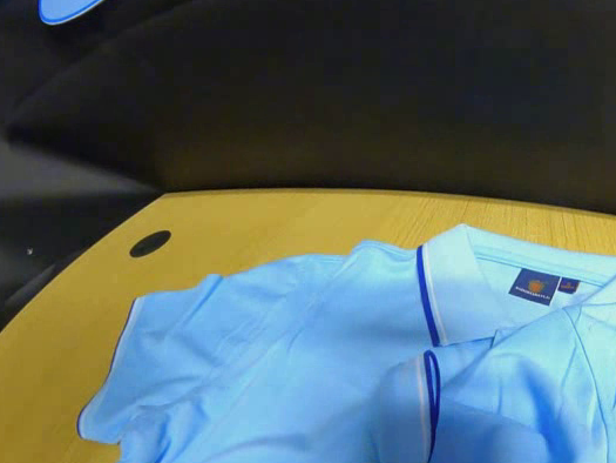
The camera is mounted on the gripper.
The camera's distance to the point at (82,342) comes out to 263 millimetres.
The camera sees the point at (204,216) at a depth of 410 millimetres.
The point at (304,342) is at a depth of 208 millimetres.
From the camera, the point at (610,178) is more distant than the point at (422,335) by 42 millimetres.
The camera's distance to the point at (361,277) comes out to 251 millimetres.
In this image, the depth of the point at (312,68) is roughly 288 millimetres.
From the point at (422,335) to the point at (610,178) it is 224 millimetres.
